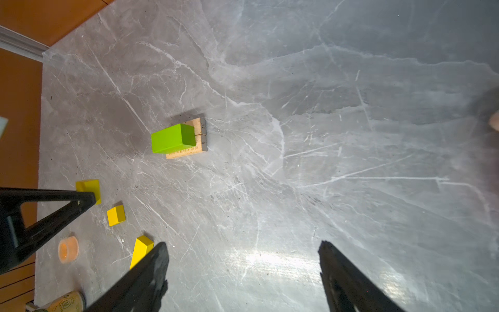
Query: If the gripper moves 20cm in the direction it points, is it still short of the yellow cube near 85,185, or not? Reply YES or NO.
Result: NO
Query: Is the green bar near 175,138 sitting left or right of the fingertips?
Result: Left
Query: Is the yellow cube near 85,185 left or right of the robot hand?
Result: Left
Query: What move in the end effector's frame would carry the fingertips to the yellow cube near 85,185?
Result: 7.9in left / 2.0in down / 4.8in forward
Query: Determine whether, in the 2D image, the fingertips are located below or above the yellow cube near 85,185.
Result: Below
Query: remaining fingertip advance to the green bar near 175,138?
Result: 6.7in
